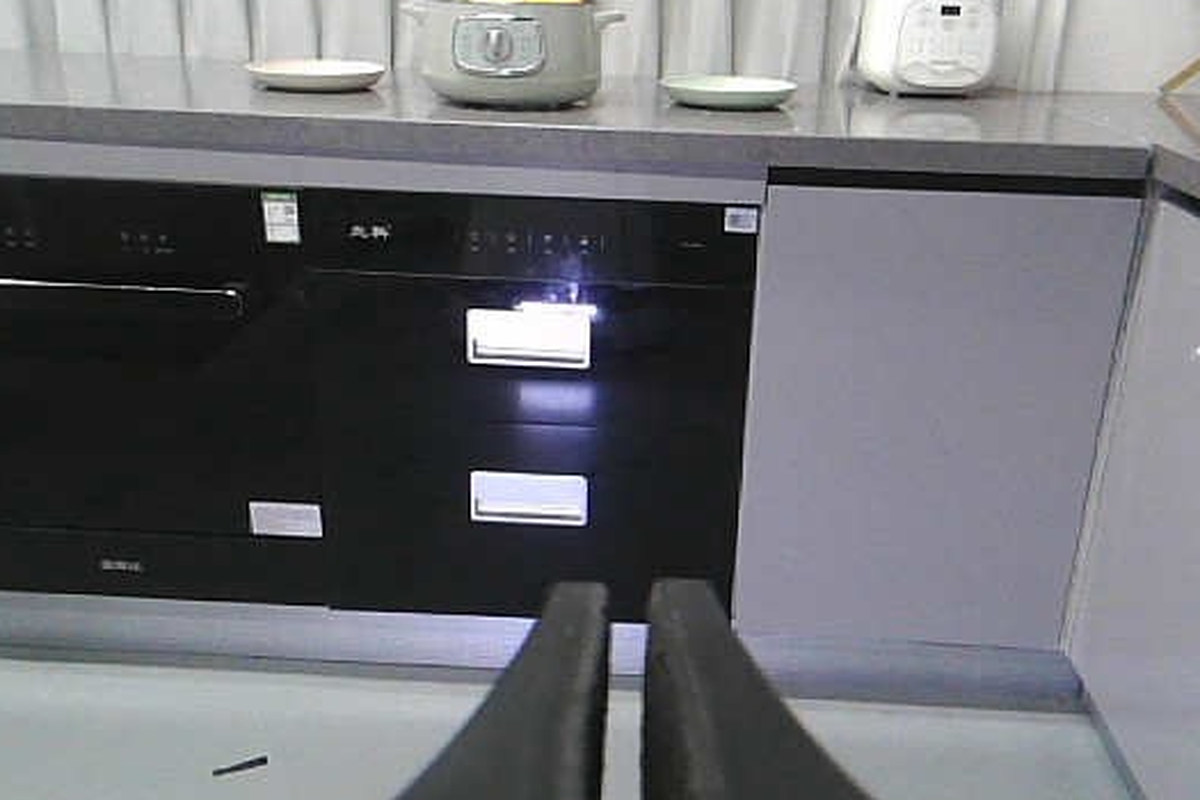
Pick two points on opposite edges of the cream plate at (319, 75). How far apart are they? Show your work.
Real size: about 17.4 cm
Edge pixels: (252, 75), (380, 75)
Size in pixels = 380 - 252 = 128 px
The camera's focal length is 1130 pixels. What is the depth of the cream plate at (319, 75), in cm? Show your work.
Depth = focal length * real size / size in pixels = 1130 * 17.4 / 128 = 153.6 cm
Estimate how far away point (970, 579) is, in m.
1.603
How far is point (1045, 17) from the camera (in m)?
1.856
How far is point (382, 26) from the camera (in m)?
1.972
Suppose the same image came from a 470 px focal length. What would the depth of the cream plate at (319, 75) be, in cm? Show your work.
Depth = focal length * real size / size in pixels = 470 * 17.4 / 128 = 63.9 cm
